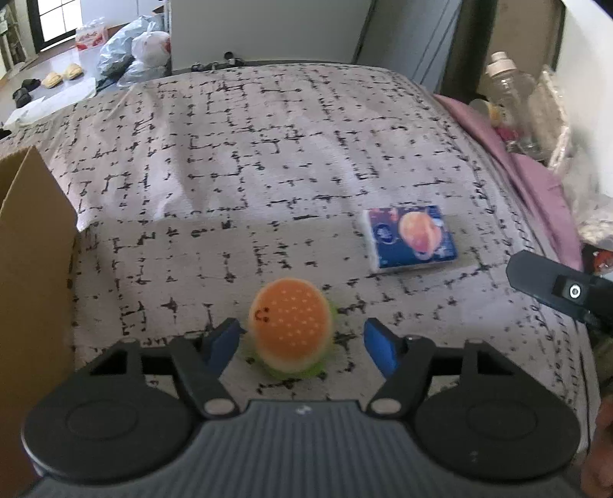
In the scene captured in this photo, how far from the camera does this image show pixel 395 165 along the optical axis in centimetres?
27.1

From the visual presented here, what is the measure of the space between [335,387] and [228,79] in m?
0.355

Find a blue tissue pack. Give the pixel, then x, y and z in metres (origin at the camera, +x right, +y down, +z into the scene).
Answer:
(412, 238), at (0.085, -0.013, 0.209)

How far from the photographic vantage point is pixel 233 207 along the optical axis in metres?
0.223

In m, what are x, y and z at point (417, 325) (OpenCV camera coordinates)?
(0.086, 0.052, 0.197)

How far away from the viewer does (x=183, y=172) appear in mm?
227

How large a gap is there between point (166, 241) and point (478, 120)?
1.526 ft

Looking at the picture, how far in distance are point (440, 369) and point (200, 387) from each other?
0.249 ft

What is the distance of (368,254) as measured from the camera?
0.712ft

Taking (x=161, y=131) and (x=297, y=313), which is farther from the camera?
(x=161, y=131)

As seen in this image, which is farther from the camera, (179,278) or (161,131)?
(161,131)

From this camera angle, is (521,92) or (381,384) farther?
(521,92)

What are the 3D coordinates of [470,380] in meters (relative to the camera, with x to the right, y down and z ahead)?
(0.046, 0.034, 0.063)

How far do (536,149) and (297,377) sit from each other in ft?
1.874

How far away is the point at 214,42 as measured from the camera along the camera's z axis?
95.5cm

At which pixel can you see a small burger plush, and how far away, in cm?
(290, 330), 15.5 cm

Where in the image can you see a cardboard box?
(35, 268)

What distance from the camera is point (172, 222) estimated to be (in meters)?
0.203

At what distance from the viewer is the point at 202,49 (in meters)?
0.961

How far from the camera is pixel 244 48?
3.386 ft
